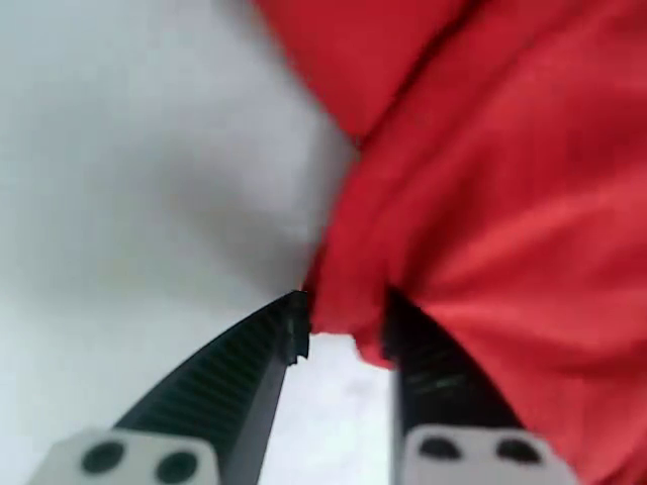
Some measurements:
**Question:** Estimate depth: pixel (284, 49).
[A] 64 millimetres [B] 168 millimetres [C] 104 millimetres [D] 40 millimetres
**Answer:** C

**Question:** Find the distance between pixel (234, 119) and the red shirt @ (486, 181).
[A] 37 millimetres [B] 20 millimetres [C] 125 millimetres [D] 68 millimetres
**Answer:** D

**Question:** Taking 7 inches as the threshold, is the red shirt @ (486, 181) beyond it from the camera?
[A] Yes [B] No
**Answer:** B

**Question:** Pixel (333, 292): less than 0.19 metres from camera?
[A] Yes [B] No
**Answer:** A

